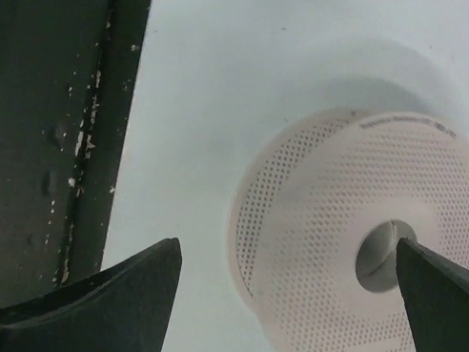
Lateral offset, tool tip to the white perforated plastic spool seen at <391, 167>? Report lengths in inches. Right by 2.6 inches.
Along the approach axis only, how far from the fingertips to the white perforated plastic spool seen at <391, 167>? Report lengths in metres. 0.090 metres.
